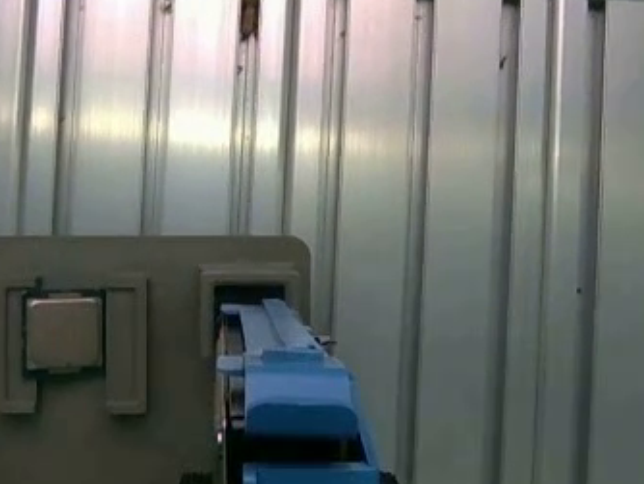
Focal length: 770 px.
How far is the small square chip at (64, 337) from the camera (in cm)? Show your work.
True size: about 3.4 cm
Edges: (64, 294), (64, 373)
Size in the image = 373 - 294 = 79 px
Distance from the camera = focal length * true size / size in the image = 770 * 3.4 / 79 = 33.1 cm
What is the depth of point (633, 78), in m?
0.35
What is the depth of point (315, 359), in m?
0.14
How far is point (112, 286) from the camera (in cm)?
32.9
